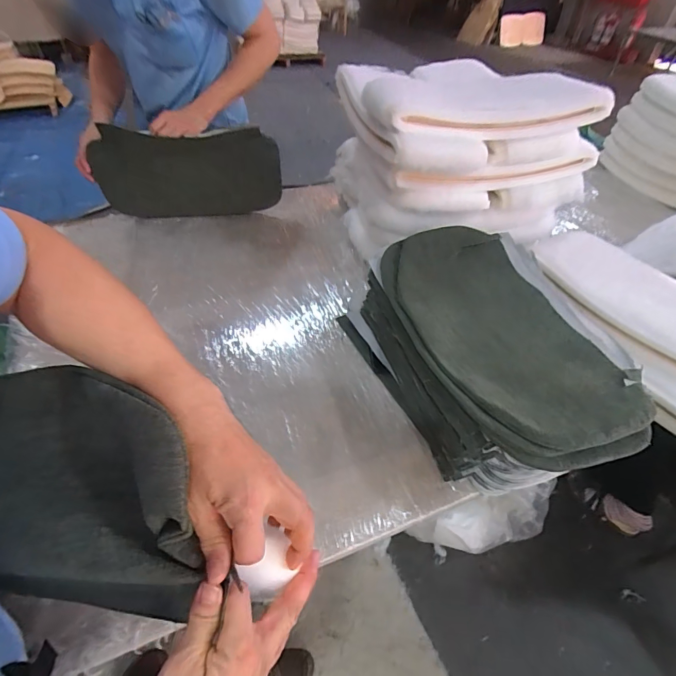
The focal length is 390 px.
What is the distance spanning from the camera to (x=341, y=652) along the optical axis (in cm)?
104.6

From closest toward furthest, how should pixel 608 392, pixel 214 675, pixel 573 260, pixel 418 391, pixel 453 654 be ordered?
pixel 214 675 → pixel 608 392 → pixel 418 391 → pixel 573 260 → pixel 453 654

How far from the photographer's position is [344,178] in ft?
3.476

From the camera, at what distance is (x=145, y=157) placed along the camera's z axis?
91.7 centimetres

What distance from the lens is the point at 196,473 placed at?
32.0cm

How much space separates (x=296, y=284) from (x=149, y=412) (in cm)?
65.2

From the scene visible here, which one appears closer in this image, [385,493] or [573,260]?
[385,493]

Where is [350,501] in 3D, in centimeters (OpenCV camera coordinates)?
(1.9, 24.3, 58.2)

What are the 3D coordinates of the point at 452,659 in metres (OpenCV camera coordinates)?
(0.307, 0.861, 1.046)

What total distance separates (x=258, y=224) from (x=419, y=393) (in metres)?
0.688

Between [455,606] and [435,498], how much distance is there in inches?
30.40

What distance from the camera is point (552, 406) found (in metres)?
0.513

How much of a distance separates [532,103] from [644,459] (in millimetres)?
1411

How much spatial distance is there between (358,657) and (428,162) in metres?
1.221

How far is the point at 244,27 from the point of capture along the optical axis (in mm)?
896

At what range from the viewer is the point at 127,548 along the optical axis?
0.327m

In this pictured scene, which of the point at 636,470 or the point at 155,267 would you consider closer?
the point at 155,267

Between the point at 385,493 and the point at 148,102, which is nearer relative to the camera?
the point at 385,493

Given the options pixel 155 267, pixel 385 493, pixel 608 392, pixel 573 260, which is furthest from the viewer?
pixel 155 267

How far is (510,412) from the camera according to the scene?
486mm

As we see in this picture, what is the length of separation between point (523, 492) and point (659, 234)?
0.787 metres

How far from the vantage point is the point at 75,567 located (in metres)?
0.320

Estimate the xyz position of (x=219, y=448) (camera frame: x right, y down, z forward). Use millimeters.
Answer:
(-100, 93, 331)
